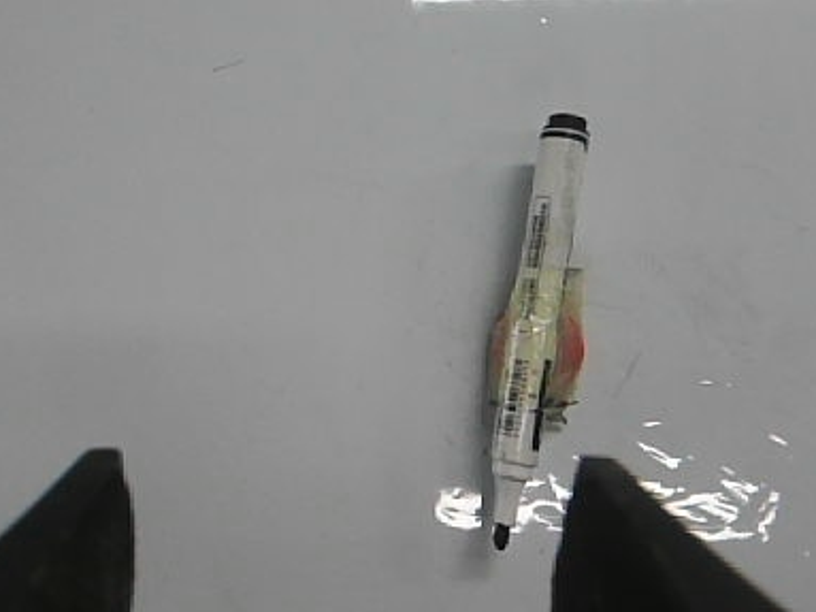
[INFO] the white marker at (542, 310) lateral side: right
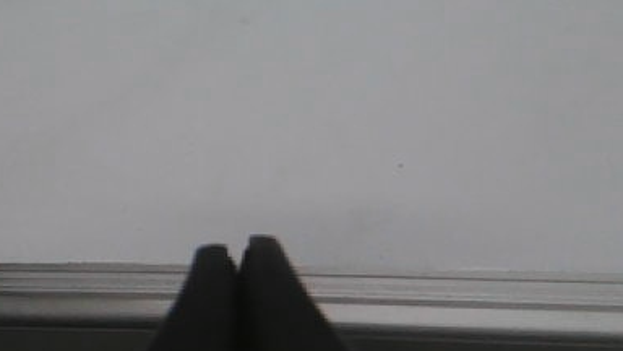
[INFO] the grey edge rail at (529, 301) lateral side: right
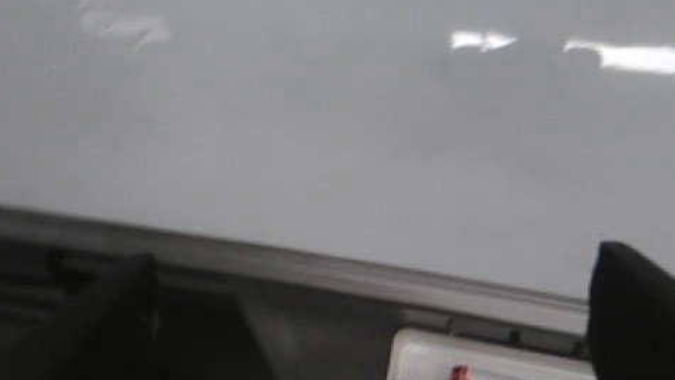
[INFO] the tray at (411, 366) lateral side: right
